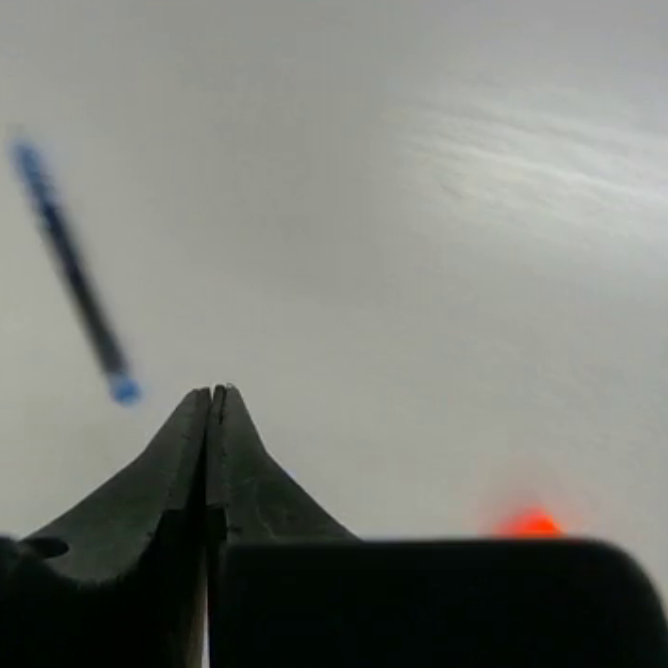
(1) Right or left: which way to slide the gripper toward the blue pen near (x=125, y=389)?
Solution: Left
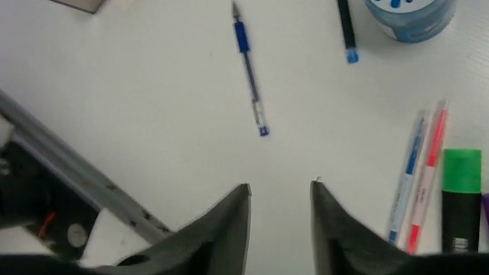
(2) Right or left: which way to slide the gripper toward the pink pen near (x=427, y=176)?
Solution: Right
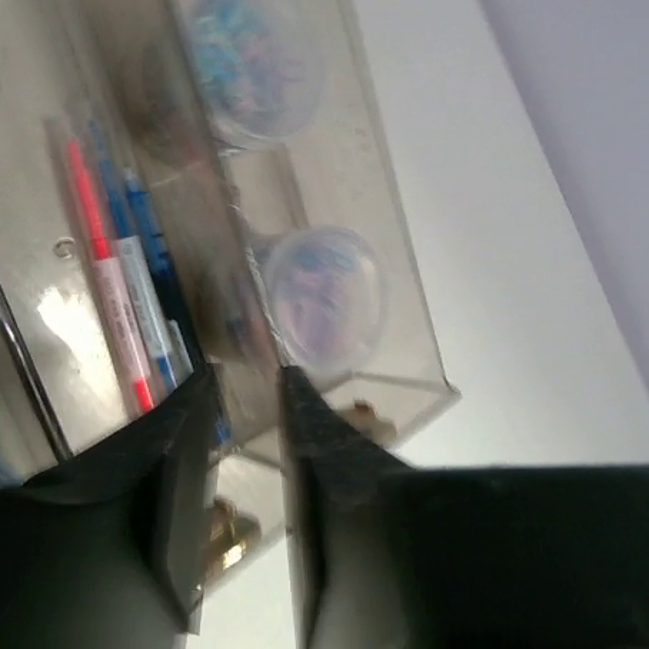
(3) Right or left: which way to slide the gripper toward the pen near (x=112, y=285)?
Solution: Left
